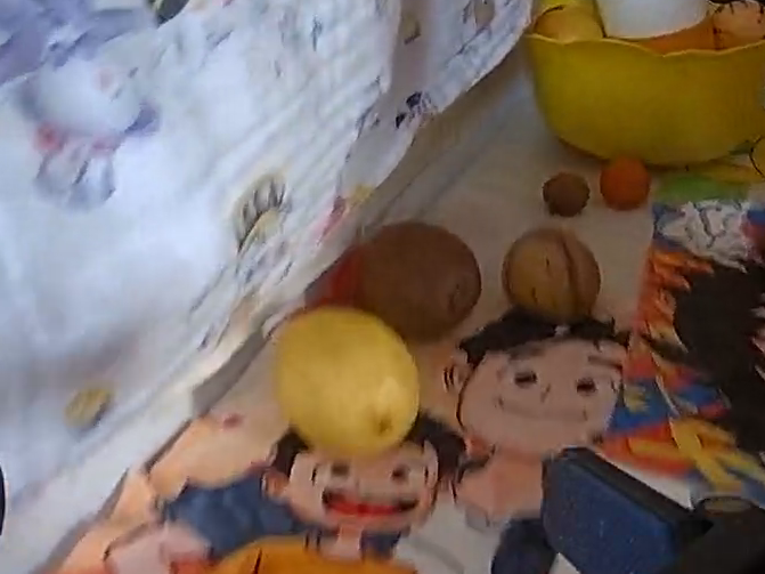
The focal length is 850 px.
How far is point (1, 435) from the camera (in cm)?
19.2
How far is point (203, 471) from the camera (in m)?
0.320
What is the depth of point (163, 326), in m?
0.225
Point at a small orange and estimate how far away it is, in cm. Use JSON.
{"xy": [624, 182], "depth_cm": 50.5}
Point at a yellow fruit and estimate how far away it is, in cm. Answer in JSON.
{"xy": [346, 377], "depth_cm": 31.0}
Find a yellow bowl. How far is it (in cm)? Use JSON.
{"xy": [611, 98], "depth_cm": 52.2}
